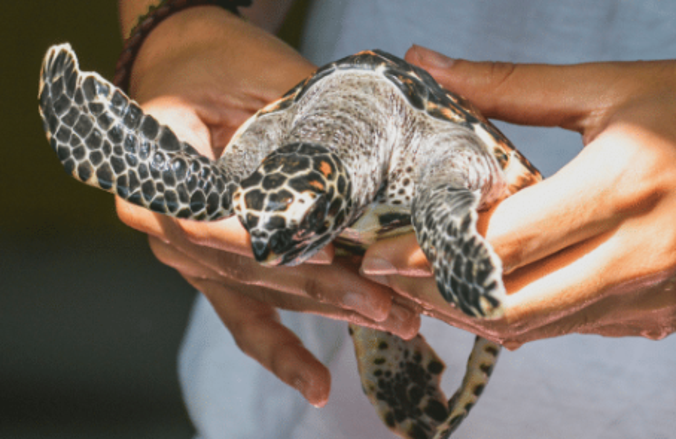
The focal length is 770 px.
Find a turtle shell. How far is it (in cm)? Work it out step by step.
Position in the image: (435, 109)
Opposite edges: (292, 88), (533, 183)
Apparent size = √((533 - 292)² + (183 - 88)²) = 259 px
Physical size ≈ 8.5 cm
Depth = focal length · physical size / apparent size = 770 · 8.5 / 259 = 25.3 cm
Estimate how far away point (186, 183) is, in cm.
22.1
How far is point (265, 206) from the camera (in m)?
0.205
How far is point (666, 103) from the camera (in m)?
0.223
